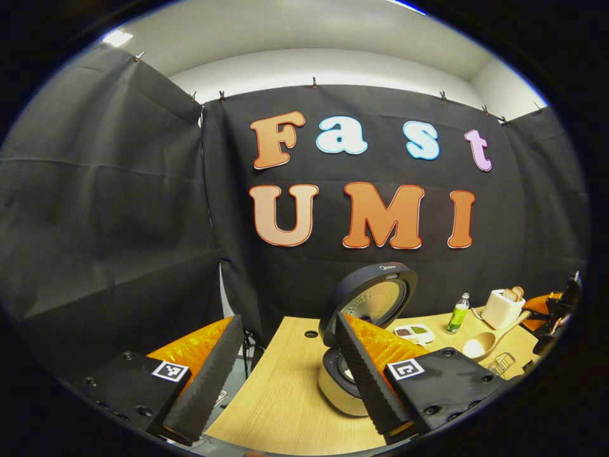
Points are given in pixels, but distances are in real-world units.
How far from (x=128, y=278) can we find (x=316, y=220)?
2.486 ft

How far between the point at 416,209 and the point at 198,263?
0.987 meters

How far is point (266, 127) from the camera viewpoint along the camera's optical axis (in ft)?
2.902

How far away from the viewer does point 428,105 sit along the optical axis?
0.712m

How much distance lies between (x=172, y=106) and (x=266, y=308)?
1317 mm

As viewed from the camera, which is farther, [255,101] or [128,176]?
[255,101]

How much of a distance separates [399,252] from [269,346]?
66.7 centimetres

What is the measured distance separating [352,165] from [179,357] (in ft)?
2.886

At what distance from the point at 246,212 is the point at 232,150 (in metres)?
0.388

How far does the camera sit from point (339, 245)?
0.848 meters

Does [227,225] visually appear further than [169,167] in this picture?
Yes

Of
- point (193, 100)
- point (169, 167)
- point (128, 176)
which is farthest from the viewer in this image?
point (193, 100)

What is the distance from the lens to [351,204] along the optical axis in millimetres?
824

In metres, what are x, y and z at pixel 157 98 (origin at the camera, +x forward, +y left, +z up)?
(0.530, 0.628, 0.669)

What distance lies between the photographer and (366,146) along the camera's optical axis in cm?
79.8

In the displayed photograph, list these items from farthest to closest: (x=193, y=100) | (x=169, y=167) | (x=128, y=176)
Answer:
1. (x=193, y=100)
2. (x=169, y=167)
3. (x=128, y=176)

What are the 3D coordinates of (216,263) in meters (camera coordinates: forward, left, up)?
(0.960, 0.449, -0.203)

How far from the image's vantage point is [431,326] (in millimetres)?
640

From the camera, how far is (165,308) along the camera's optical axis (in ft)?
1.805

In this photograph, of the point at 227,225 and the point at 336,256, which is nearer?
the point at 336,256

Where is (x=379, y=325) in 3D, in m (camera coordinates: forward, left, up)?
(0.401, -0.179, -0.252)

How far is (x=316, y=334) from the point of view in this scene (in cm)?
72.3

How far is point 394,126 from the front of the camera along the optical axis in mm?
763
